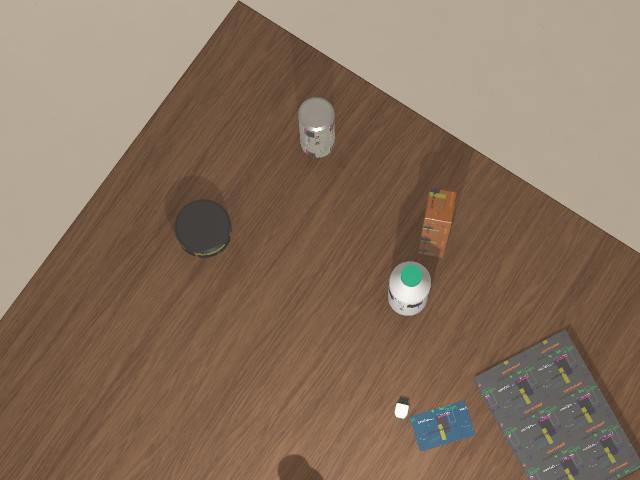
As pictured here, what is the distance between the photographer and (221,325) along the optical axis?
2364mm

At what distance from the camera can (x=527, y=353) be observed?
2333 millimetres

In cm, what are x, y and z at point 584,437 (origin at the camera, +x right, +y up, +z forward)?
(38.6, -28.9, 230.0)

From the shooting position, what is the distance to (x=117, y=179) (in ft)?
7.956

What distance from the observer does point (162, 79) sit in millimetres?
3157

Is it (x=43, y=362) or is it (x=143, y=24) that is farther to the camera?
(x=143, y=24)

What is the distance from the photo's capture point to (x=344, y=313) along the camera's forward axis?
7.761ft

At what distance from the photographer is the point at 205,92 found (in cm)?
246.0

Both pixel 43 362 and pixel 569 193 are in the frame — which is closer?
pixel 43 362

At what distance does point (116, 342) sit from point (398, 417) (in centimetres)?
43.6

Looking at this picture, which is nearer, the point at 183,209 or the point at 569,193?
the point at 183,209

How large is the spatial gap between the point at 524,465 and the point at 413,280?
322 millimetres

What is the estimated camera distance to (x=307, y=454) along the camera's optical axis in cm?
231.2

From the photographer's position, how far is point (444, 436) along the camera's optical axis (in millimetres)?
2315

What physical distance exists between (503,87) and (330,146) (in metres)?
0.837

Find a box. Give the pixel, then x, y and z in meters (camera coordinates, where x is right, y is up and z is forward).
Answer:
(437, 222), at (0.165, 0.025, 2.204)

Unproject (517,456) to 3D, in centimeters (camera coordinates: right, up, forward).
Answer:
(28.8, -31.6, 229.5)

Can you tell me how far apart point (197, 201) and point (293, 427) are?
1.212ft

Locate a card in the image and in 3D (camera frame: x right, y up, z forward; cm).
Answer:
(442, 425), at (18.1, -27.3, 231.9)
